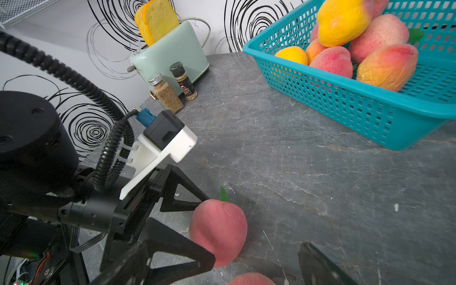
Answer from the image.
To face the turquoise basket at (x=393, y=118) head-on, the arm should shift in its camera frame up.
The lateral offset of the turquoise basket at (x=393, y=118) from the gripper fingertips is 18.6 cm right.
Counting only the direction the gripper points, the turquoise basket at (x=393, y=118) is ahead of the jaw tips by 10.6 cm.
